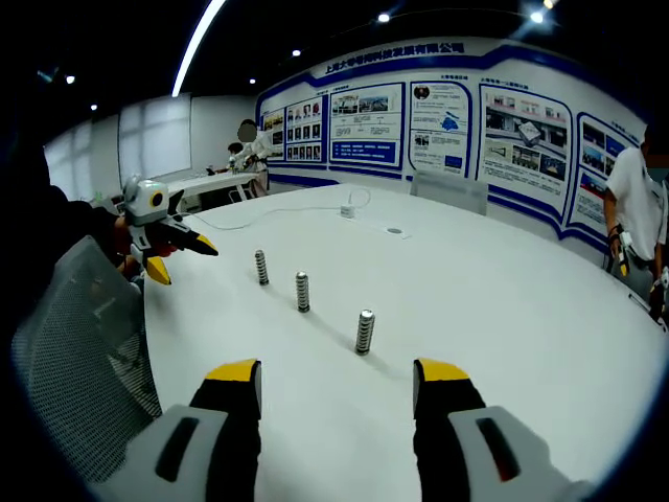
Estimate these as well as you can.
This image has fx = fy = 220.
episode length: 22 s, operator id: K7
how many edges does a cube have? 12 edges
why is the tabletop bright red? It isn't red, it's white.
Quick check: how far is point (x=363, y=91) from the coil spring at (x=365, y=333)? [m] 2.921
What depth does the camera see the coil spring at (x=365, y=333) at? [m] 0.215
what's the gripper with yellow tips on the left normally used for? It's used to grasp and move objects.
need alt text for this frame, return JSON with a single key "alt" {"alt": "Wrist camera view of three small ridged metal cylinders standing in a row on a table, with display panels on the wall behind"}
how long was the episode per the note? 22 s
